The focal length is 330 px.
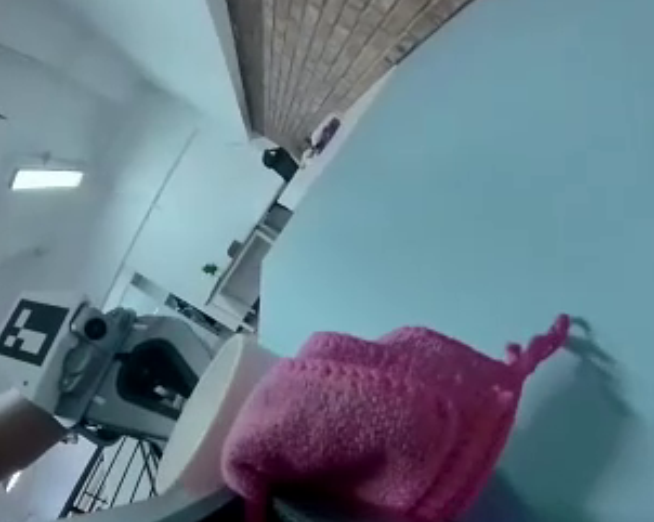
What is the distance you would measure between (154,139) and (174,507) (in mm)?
4810

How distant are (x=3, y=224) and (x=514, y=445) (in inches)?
165.73

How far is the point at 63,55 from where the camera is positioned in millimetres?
2238

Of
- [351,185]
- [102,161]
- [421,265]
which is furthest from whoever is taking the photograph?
[102,161]

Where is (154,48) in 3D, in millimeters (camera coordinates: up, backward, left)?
(1534, -1956, 1103)

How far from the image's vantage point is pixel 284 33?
1.268 meters

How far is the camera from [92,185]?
3.989m

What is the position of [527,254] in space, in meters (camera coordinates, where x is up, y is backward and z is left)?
(0.006, -0.161, -0.101)

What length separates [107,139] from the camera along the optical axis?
3.841 metres

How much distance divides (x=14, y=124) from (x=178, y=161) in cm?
213.3

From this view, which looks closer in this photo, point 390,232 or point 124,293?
point 390,232

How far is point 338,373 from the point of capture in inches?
3.89

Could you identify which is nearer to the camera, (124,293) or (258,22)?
(258,22)

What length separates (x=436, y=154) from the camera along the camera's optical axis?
0.345 meters

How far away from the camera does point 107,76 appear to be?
3.065 m

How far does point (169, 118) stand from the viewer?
392.3 centimetres

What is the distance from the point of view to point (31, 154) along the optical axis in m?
2.478

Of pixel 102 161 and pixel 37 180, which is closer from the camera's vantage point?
pixel 37 180

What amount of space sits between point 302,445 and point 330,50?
1429 mm

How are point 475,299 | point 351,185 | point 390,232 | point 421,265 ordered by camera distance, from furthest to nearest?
point 351,185 > point 390,232 > point 421,265 > point 475,299

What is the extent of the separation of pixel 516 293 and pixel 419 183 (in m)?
0.210

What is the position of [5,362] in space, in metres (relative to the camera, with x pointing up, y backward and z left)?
(-0.062, -0.153, 0.222)

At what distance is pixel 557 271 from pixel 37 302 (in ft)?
1.084
